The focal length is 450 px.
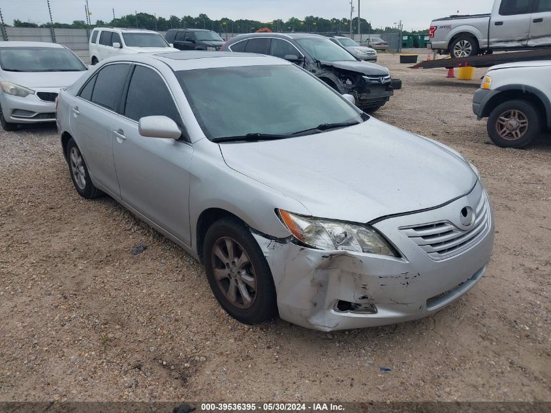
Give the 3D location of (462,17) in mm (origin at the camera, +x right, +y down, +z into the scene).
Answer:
(5911, -5963, 14316)

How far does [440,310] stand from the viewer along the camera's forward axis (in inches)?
110

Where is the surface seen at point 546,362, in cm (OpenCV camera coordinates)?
(156, 90, 260)

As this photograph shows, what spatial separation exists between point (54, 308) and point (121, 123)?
1.62 meters

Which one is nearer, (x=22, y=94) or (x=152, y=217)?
(x=152, y=217)

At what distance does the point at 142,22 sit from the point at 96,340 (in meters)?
44.3

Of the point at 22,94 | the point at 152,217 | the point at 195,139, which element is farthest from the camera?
the point at 22,94

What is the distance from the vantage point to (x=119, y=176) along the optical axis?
402cm

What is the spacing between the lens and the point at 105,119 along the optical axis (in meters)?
4.16

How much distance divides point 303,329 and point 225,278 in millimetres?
609

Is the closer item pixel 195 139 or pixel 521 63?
pixel 195 139

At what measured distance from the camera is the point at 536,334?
2845mm

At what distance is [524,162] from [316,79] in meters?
3.88

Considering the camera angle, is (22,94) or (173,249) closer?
(173,249)

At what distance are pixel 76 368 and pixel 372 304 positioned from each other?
1750 mm

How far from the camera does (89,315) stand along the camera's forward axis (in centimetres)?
313

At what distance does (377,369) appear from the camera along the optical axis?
261cm

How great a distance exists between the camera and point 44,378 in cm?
258

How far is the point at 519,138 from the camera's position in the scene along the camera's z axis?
696 centimetres

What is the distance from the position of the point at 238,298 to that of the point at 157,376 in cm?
68

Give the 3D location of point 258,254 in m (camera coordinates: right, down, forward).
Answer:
(-0.10, 0.28, 2.60)

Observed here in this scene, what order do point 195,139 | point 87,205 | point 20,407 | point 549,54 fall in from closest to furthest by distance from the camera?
point 20,407, point 195,139, point 87,205, point 549,54

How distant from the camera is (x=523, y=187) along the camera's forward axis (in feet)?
17.9
